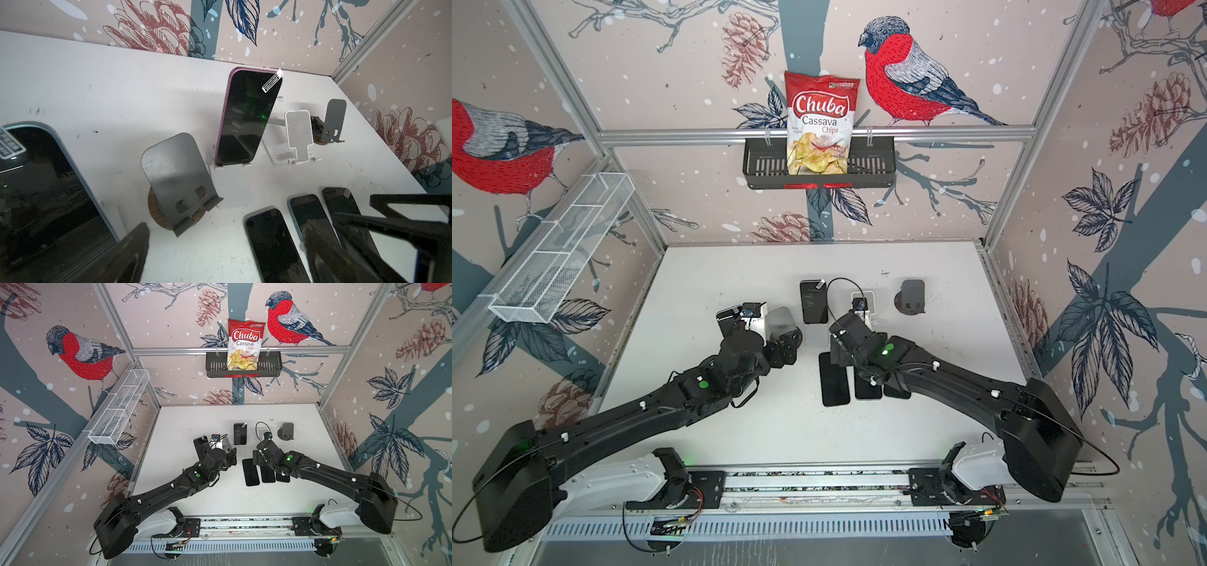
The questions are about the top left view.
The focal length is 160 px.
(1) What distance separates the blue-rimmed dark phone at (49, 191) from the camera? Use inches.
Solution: About 4.3 inches.
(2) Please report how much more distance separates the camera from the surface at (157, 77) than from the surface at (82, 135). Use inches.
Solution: About 5.0 inches.
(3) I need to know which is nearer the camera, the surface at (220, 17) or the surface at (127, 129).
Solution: The surface at (127, 129).
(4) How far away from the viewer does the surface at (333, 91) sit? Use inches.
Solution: About 24.2 inches.
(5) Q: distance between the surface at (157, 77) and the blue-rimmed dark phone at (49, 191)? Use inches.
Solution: About 13.2 inches.
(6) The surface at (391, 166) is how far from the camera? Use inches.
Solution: About 17.8 inches.
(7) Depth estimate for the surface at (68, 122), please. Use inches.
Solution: About 10.8 inches.
